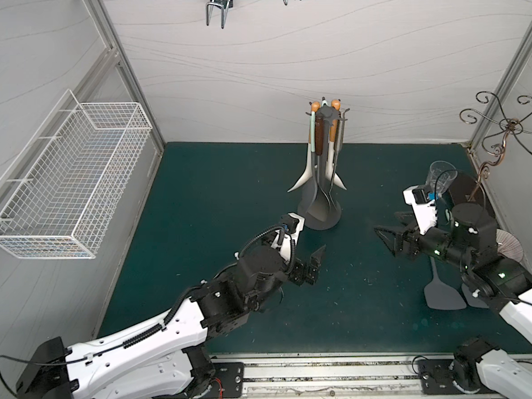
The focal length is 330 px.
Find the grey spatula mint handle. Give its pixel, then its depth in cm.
(439, 296), 85.2 cm
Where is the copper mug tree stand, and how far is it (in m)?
(499, 137), 0.863 m
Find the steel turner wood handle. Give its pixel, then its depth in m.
(323, 114), 0.737 m
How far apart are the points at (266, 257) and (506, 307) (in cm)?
38.8
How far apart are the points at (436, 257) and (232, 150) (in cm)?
83.9
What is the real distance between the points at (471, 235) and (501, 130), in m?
0.427
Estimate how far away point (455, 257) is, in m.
0.601
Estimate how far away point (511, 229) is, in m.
1.065
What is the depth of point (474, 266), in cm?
56.2
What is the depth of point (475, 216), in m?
0.558
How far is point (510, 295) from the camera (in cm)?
50.6
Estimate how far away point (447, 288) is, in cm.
88.1
